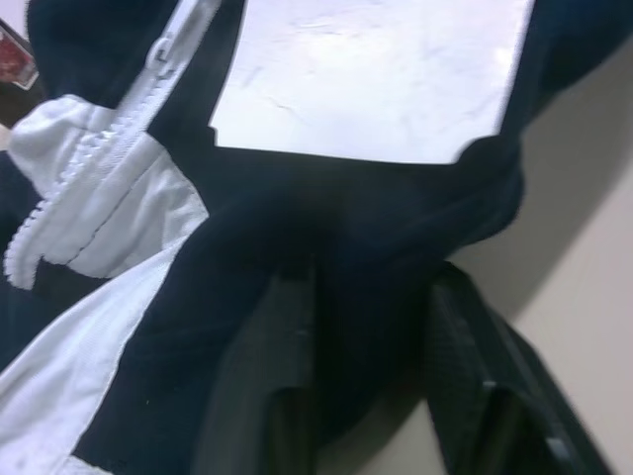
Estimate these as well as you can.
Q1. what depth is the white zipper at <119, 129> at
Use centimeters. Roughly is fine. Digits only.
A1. 11

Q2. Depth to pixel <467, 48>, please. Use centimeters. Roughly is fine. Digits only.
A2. 7

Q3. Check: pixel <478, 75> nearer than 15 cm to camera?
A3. Yes.

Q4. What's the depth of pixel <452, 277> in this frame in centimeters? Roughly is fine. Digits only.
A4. 7

